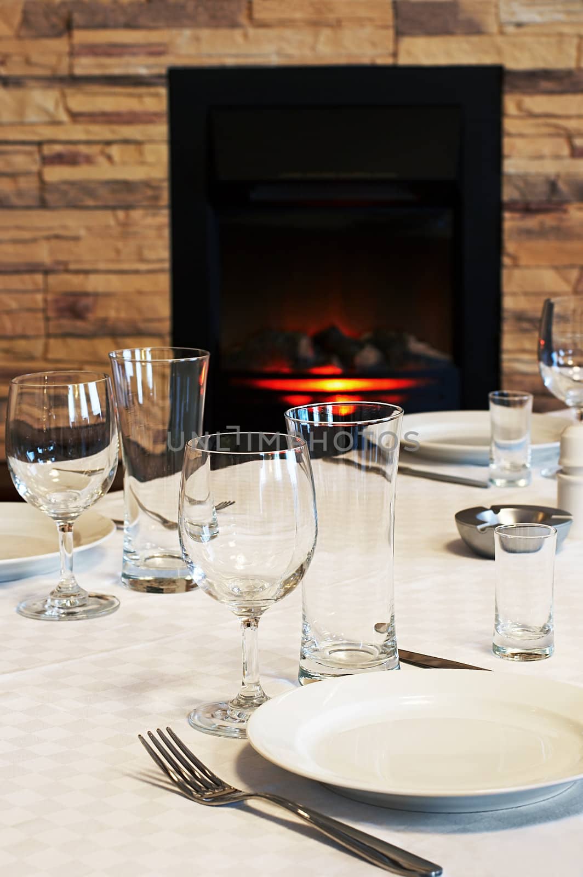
- who is bigger, the metal ashtray near (506, 514) or the wine glass near (246, 540)?
= wine glass
- Tell me the width of the wine glass near (246, 540) in the real world. Use cm. No need to be exact.
= 7
- What's the biggest dimension of the tumbler glass near (349, 539)? Use cm. No need to be exact.
= 15
- What's the distance between the silver knife near (435, 662) and the white dinner plate near (473, 436)? Use cm. No need to be exact.
= 71
